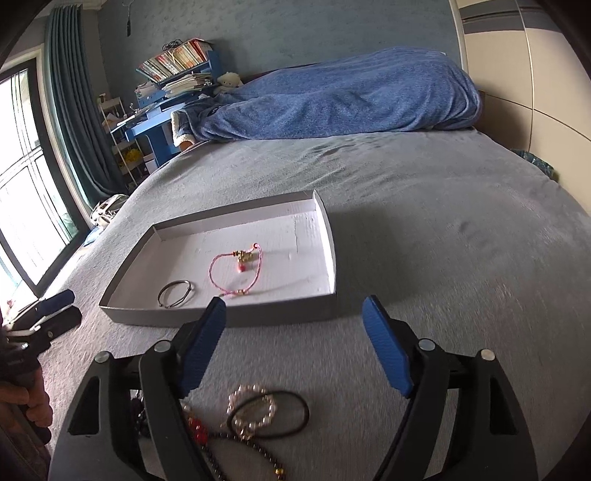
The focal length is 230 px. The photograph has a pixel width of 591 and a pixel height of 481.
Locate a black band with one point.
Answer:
(303,412)

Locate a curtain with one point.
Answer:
(69,111)

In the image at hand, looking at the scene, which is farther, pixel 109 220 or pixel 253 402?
pixel 109 220

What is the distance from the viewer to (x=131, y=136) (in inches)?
49.96

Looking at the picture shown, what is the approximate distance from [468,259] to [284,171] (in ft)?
1.366

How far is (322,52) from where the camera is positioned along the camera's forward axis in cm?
121.2

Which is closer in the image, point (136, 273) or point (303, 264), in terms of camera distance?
point (303, 264)

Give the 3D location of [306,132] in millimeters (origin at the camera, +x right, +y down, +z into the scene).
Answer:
(43, -425, 832)

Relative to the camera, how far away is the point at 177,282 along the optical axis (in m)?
0.268

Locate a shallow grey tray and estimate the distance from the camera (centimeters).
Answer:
(270, 313), 18.7 centimeters

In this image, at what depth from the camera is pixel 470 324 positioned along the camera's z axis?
154 millimetres

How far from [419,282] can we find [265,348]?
0.540 ft

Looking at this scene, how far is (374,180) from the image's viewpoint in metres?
0.408

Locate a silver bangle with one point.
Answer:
(175, 293)

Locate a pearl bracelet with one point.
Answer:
(236,397)

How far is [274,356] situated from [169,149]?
2.098m

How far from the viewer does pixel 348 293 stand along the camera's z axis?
21.8cm

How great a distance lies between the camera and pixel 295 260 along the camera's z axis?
0.266 metres

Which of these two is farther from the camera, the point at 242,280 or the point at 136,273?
the point at 136,273

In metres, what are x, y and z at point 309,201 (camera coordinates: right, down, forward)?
(0.020, -0.058, 0.331)

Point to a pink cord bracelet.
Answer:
(243, 256)

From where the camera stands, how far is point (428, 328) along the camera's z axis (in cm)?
16.6

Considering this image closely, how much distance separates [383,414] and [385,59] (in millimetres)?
1228
